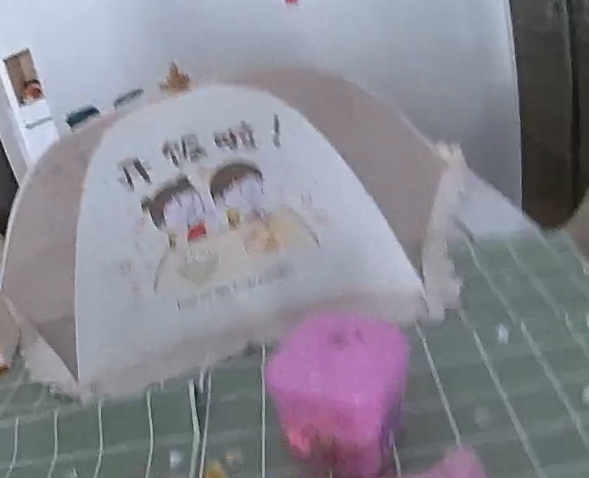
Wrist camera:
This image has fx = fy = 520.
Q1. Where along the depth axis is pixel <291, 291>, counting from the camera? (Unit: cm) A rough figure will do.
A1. 52 cm

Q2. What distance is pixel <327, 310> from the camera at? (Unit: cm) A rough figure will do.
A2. 52 cm

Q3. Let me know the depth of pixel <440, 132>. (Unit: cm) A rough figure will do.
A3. 210 cm

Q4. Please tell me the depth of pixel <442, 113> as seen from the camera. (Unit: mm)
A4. 2062 mm

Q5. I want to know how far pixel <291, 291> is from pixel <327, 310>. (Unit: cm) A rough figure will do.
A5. 4 cm

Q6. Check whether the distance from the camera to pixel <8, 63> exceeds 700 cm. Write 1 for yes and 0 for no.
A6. 0

